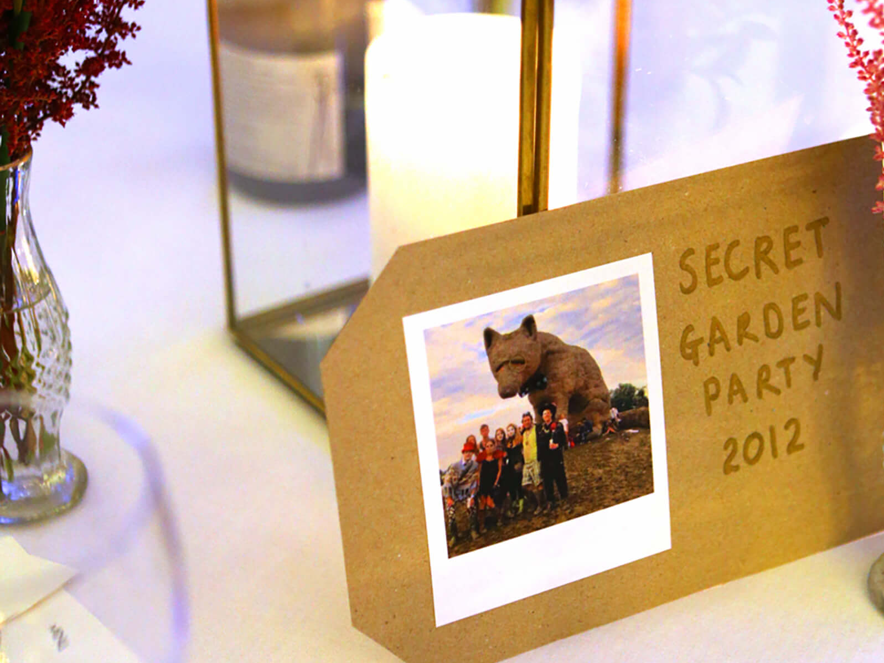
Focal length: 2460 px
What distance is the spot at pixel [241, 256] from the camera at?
104.8 centimeters.
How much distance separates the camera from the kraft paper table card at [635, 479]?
87.7 centimeters.
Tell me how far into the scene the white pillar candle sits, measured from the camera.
91.9 centimeters.
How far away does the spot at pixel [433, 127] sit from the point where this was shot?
92.3 centimeters.
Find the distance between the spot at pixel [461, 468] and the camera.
84.6 centimeters.
